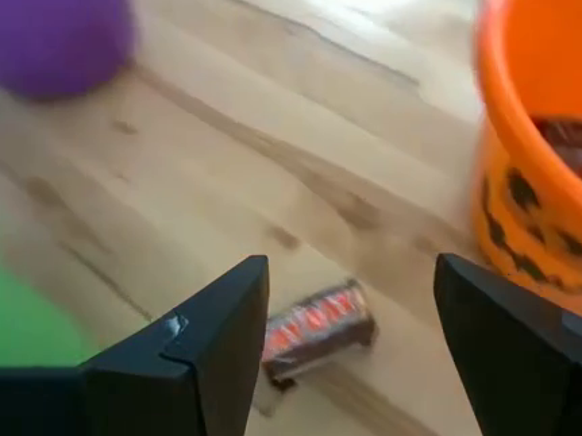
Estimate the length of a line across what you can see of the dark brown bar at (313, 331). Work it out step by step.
True span ≈ 3.0 cm
Opposite edges: (301, 302), (325, 358)
Span in the image = √((325 - 301)² + (358 - 302)²) = 61 px
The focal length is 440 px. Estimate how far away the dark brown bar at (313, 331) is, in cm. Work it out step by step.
Depth = focal length · true span / span in the image = 440 · 3.0 / 61 = 21.6 cm
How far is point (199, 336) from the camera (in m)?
0.07
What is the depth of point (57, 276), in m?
0.26
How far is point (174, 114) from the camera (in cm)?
31.1
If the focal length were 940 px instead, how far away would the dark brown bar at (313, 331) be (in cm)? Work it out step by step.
Depth = focal length · true span / span in the image = 940 · 3.0 / 61 = 46.2 cm
